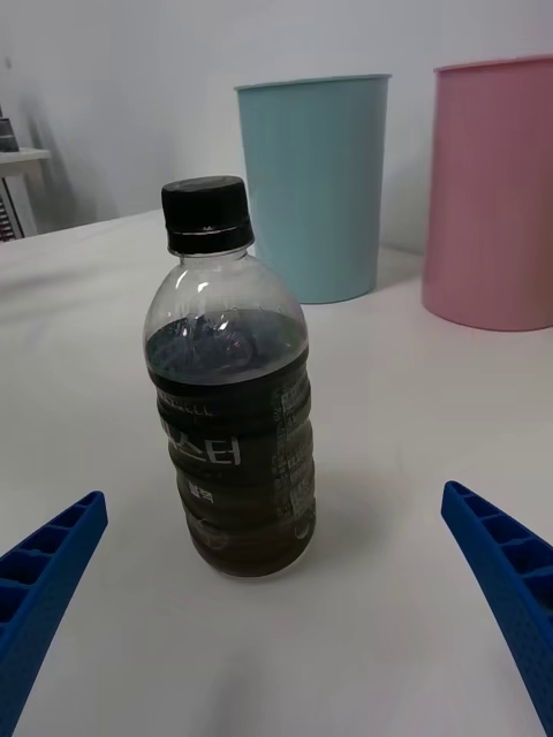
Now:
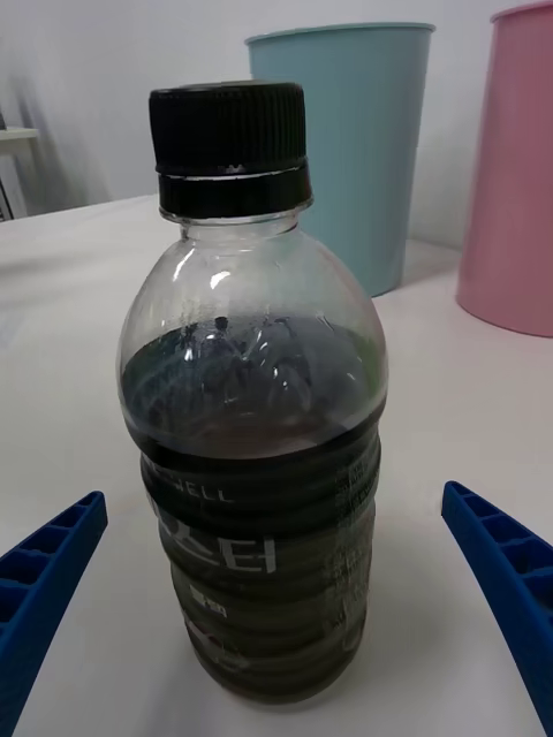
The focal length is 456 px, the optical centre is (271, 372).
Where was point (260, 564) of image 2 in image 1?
[230, 458]
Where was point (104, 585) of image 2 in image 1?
[128, 513]
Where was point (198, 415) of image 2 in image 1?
[190, 361]
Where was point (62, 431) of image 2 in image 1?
[90, 410]
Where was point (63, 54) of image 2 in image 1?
[72, 82]
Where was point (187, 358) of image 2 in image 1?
[184, 334]
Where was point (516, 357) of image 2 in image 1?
[462, 346]
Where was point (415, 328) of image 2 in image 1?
[381, 325]
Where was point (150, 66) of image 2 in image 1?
[153, 93]
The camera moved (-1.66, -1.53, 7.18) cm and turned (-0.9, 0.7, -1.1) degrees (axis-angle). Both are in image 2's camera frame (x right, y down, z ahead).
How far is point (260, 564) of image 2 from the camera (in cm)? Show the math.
Same point in image 1: (230, 458)
Lens distortion: small
Without the rotation = (230, 458) rotated by (0.9, -0.7, 1.1) degrees = (223, 450)
Parallax in y = 450 − 564 = -114 px
Pixels from centre = 450 − 372 = 78 px
Depth = (focal length × move down − pixels from centre × move ahead) / parallax = (456 × (-1.53) − 78 × 7.18) / (-114) = (-697.68 − 560.04) / (-114) = -1257.72 / (-114) = 11.0 cm
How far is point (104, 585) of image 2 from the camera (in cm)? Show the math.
Same point in image 1: (128, 513)
Lens distortion: small
Without the rotation = (128, 513) rotated by (0.9, -0.7, 1.1) degrees = (120, 503)
Parallax in y = 503 − 585 = -82 px
Pixels from centre = 503 − 372 = 131 px
Depth = (focal length × move down − pixels from centre × move ahead) / parallax = (456 × (-1.53) − 131 × 7.18) / (-82) = (-697.68 − 940.58) / (-82) = -1638.26 / (-82) = 20.0 cm
